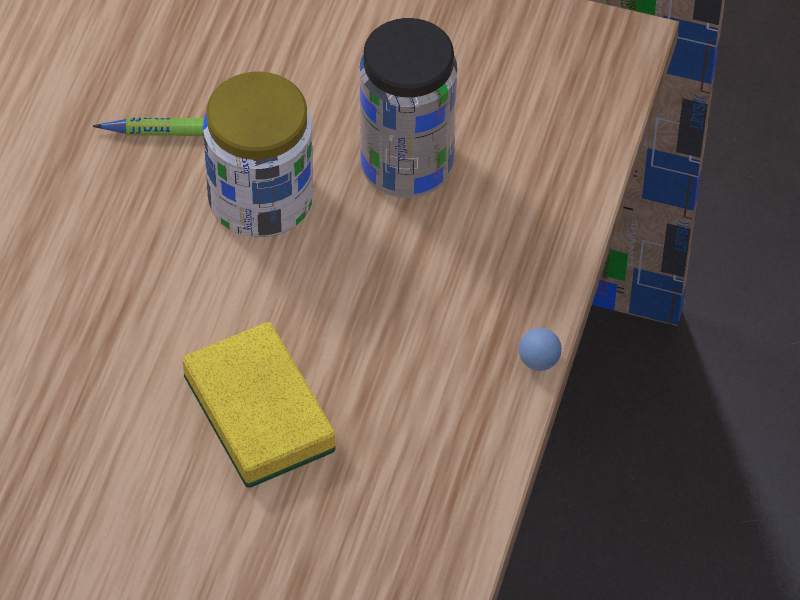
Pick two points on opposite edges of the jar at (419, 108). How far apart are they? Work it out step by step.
True size ≈ 7.3 cm
Opposite edges: (360, 108), (455, 108)
Size in pixels = 455 - 360 = 95 px
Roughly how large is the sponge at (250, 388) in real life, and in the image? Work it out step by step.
True size ≈ 11.6 cm
Opposite edges: (223, 340), (295, 468)
Size in pixels = sqrt((295 - 223)^2 + (468 - 340)^2) = 147 px
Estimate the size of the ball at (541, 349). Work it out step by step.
True size ≈ 3.2 cm
Opposite edges: (518, 349), (561, 349)
Size in pixels = 561 - 518 = 43 px
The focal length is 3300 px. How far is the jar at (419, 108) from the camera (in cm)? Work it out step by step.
Distance = focal length * true size / size in pixels = 3300 * 7.3 / 95 = 253.6 cm
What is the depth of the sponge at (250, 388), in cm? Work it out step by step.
Distance = focal length * true size / size in pixels = 3300 * 11.6 / 147 = 260.4 cm
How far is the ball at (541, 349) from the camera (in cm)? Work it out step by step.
Distance = focal length * true size / size in pixels = 3300 * 3.2 / 43 = 245.6 cm
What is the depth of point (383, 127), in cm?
252.5
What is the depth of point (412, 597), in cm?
239.5
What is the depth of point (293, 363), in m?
2.48
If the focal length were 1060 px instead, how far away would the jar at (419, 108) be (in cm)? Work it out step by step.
Distance = focal length * true size / size in pixels = 1060 * 7.3 / 95 = 81.5 cm
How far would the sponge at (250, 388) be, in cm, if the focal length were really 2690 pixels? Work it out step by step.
Distance = focal length * true size / size in pixels = 2690 * 11.6 / 147 = 212.3 cm
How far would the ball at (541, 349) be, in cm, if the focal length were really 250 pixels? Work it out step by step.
Distance = focal length * true size / size in pixels = 250 * 3.2 / 43 = 18.6 cm
